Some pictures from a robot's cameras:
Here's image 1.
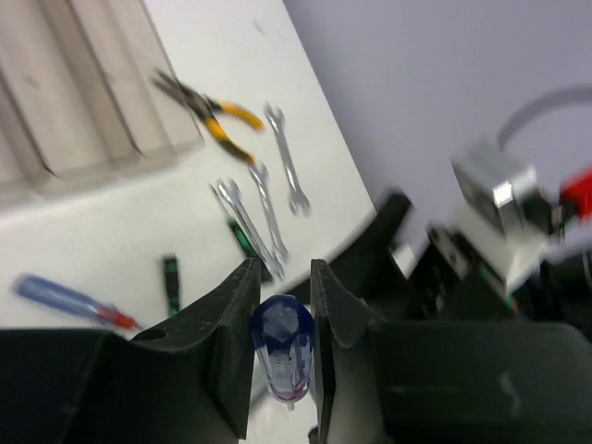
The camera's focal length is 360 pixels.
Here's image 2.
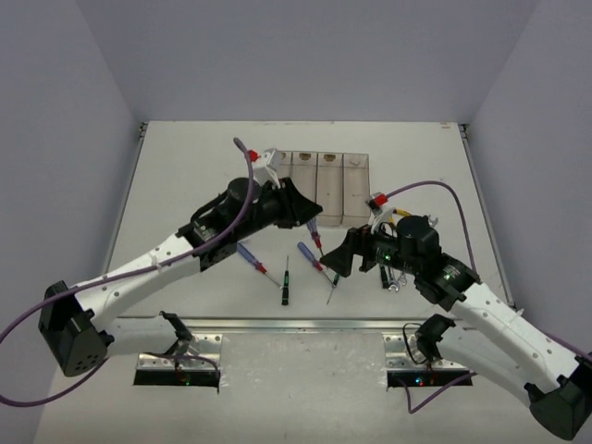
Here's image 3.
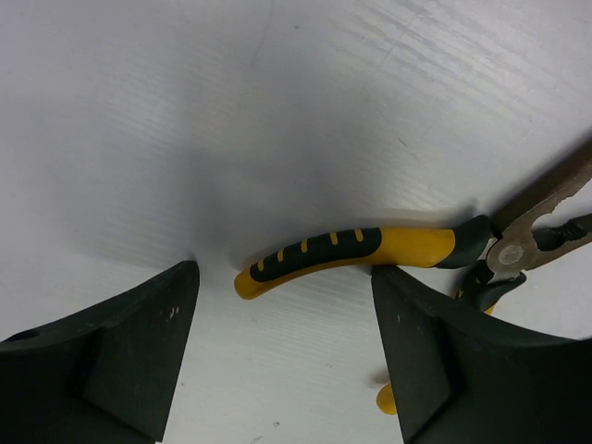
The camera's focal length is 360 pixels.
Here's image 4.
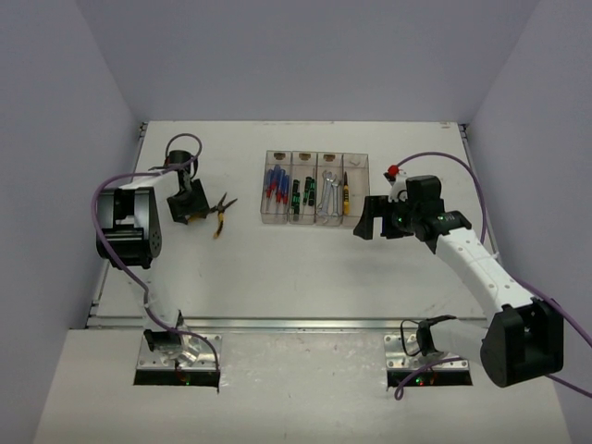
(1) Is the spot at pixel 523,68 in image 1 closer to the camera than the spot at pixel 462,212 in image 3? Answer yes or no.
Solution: No.
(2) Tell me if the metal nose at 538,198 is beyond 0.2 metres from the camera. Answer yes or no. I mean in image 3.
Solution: No.
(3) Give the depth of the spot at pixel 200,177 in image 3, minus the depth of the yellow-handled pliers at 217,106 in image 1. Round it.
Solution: -0.37 metres.
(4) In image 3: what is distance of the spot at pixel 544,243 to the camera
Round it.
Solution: 0.13 metres.
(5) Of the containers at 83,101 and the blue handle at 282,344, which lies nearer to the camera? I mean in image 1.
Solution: The blue handle.
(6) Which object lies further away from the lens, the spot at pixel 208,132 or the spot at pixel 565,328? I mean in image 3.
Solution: The spot at pixel 565,328.
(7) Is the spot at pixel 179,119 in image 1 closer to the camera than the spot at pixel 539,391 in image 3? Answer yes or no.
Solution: No.
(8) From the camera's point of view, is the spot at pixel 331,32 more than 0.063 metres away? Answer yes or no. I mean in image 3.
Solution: Yes.
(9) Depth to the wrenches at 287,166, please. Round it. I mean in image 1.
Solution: 0.57 metres.
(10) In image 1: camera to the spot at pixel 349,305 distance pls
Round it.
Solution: 0.09 metres.
